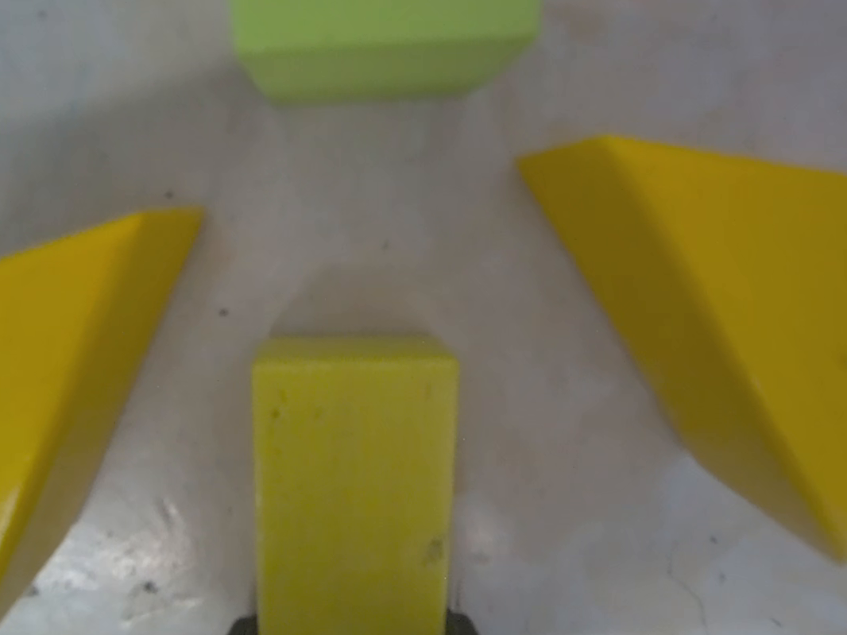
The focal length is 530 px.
Question: What is the lime-yellow bar at 352,478's position relative to the fingertips, in the tool frame (cm)?
Answer: 0.1 centimetres left, then 3.7 centimetres up, then 0.6 centimetres back

